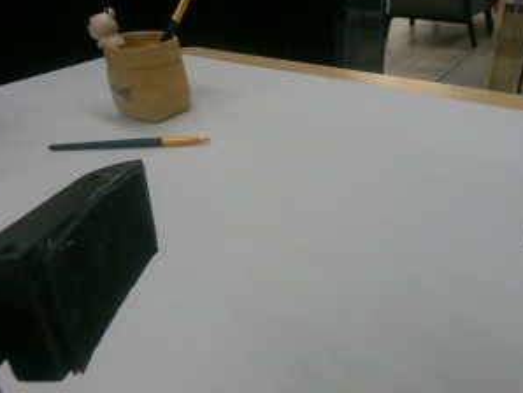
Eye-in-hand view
will need to grip the cup, how wide is it
(A) 155 mm (B) 79 mm

B

How far is the cup from me, looking through this camera?
(A) 179 mm (B) 42 mm (C) 367 mm (D) 87 mm

C

Based on this photo, what's the distance between the small figurine seen at (102, 23) and the cup seen at (146, 72)?
(A) 29 mm (B) 19 mm (C) 62 mm (D) 42 mm

C

